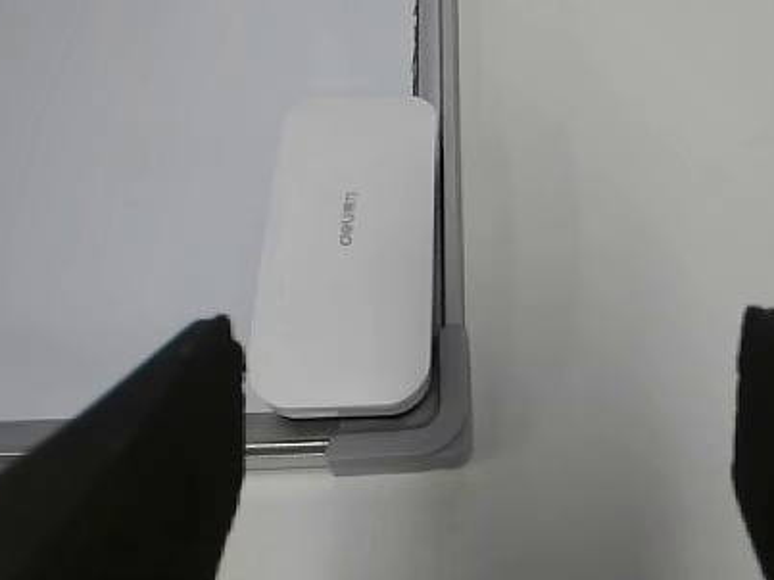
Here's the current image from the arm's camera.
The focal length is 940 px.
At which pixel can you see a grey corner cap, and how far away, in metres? column 427, row 433, 0.311 meters
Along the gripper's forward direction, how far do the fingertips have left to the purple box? not in frame
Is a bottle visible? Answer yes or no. no
